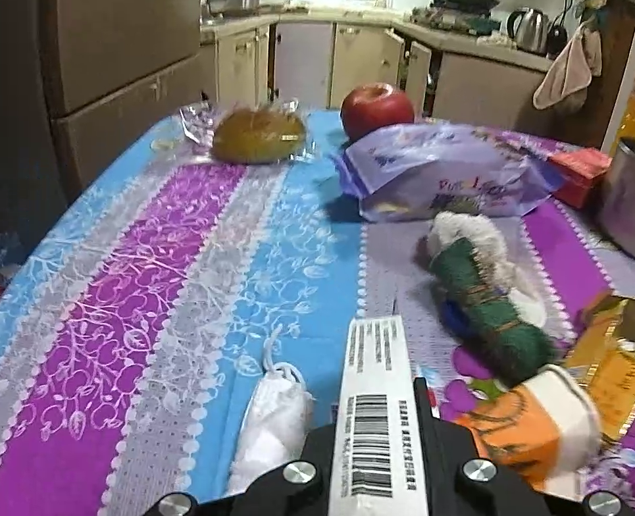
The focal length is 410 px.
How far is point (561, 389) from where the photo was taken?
0.472 ft

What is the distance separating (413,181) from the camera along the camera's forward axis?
0.29m

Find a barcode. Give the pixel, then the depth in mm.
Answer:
(378, 430), 84 mm

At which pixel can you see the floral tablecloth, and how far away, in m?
[137,285], 0.250 m

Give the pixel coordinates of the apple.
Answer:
(378, 108)

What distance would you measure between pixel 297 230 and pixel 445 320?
0.13m

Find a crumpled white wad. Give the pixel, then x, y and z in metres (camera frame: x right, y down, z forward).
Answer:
(272, 430), at (-0.019, 0.066, 0.148)

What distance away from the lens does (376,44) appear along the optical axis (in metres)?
2.50

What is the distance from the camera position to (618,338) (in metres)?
0.17

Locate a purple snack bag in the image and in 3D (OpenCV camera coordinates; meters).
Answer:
(440, 176), at (0.089, -0.062, 0.287)

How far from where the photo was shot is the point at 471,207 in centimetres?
30.6

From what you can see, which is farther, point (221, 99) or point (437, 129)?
point (221, 99)

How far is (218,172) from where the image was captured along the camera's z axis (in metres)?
0.38

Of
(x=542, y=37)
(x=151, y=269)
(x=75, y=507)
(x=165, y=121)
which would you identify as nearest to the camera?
(x=75, y=507)

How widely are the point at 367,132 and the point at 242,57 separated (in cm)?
151.3

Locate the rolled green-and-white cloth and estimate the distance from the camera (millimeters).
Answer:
[483, 291], 201 millimeters

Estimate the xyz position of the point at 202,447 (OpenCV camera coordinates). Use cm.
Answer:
(-5.5, 8.2, 16.2)

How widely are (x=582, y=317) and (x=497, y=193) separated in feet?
0.41

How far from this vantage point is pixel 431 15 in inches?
67.67

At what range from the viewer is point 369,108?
391 mm

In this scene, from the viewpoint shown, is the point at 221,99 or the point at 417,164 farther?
the point at 221,99

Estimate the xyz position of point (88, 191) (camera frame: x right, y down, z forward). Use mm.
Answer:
(-237, -71, 363)

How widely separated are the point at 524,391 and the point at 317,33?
111.87 inches
